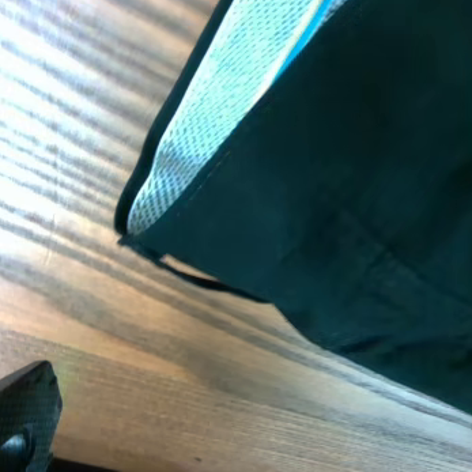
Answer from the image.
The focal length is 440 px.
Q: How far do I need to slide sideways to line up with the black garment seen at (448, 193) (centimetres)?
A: right by 6.0 cm
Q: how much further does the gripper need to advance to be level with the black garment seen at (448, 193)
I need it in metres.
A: 0.072 m
